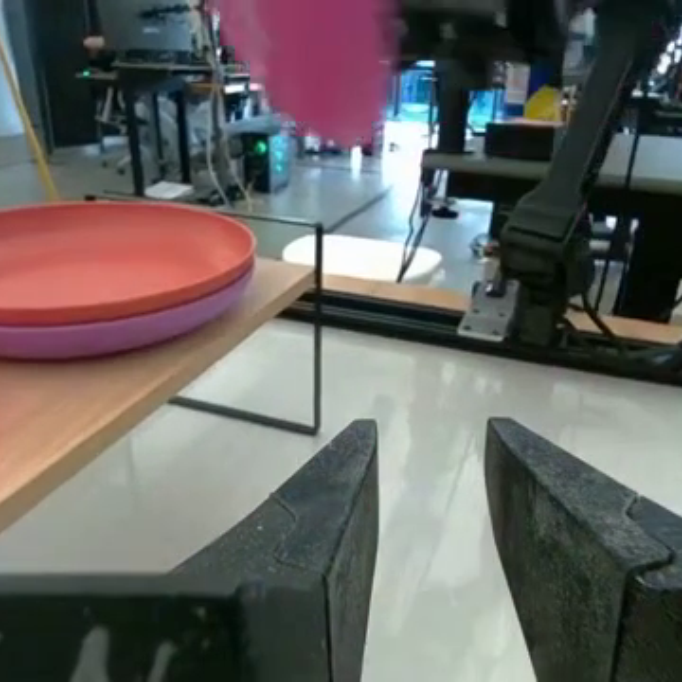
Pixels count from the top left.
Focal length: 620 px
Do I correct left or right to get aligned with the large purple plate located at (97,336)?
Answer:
The lateral correction needed for the large purple plate located at (97,336) is to the left.
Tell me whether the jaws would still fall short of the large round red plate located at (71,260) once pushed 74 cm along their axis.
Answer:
no
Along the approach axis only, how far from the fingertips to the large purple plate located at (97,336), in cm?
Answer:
Depth-wise, along the approach, the large purple plate located at (97,336) lies in front of the fingers by 17.7 cm.
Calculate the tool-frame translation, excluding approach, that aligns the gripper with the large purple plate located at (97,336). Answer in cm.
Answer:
The in-plane displacement from the gripper axis to the large purple plate located at (97,336) amounts to 14.3 cm left and 3.8 cm down.
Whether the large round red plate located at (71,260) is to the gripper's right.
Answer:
no
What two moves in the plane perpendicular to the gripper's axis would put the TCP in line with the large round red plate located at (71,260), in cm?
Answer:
To line the gripper up with the large round red plate located at (71,260) in its own frame, it should move 21.6 cm left and 2.9 cm down.
